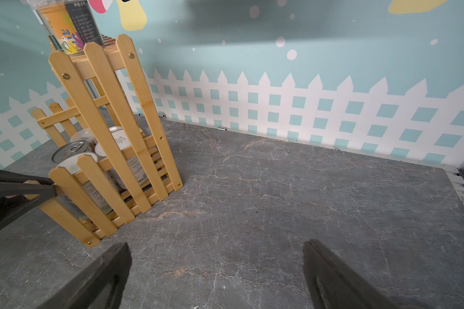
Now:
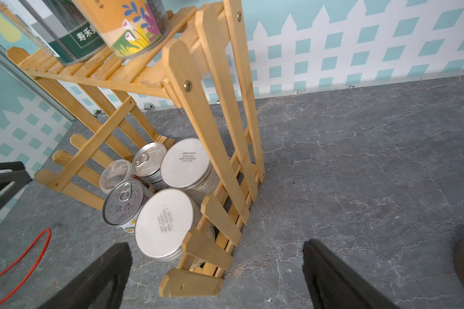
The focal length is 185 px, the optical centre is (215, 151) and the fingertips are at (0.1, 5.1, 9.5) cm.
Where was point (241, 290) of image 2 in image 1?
[174, 290]
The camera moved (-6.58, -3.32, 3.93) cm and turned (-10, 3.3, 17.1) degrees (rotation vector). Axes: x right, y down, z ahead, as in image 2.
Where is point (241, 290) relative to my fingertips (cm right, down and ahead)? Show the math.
In image 1: (174, 290)
Lens distortion: small, but non-square pixels can throw off triangulation
Depth by eye ≈ 28.0 cm
Right of the camera ≈ 4.0 cm
Down from the camera ≈ 19.7 cm
From the fingertips = (right, down, depth) − fingertips = (4.0, 19.7, 28.0) − (0.1, 5.1, 9.5) = (3.9, 14.6, 18.5) cm
Between the fingers? no
